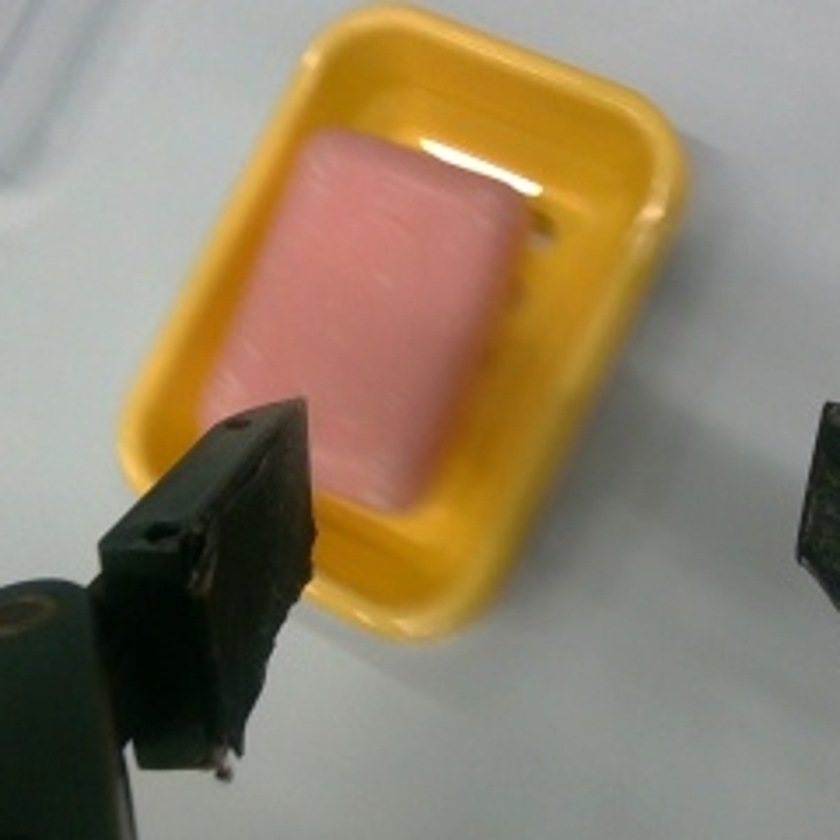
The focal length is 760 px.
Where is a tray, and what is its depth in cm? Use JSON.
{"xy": [596, 351], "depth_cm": 15.9}
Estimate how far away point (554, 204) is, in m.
0.190
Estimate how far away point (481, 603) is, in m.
0.157
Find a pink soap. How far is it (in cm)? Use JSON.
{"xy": [372, 316], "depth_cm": 16.0}
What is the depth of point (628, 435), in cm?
19.2
